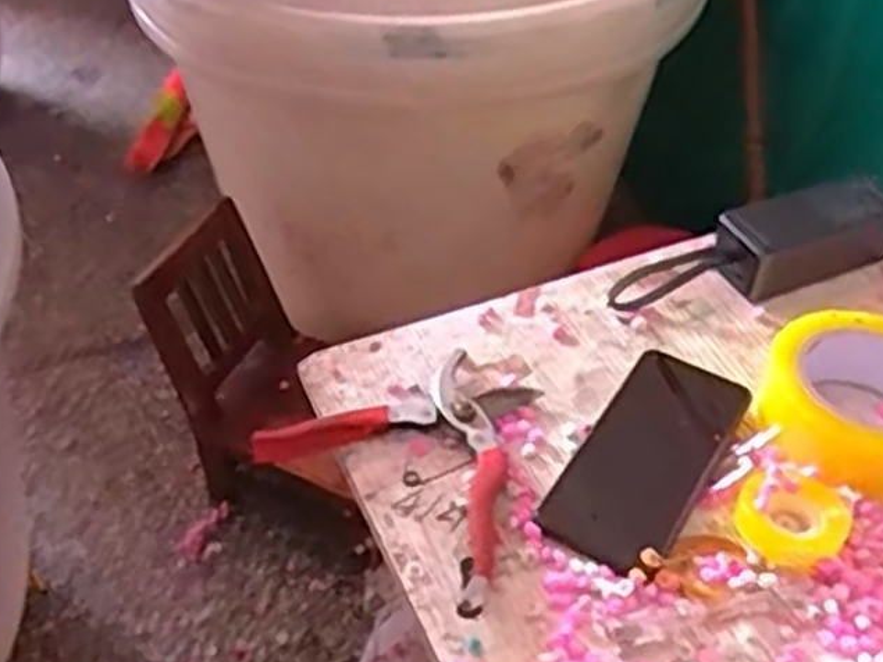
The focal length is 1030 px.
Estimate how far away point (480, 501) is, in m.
0.63
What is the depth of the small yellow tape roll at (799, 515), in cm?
59.0
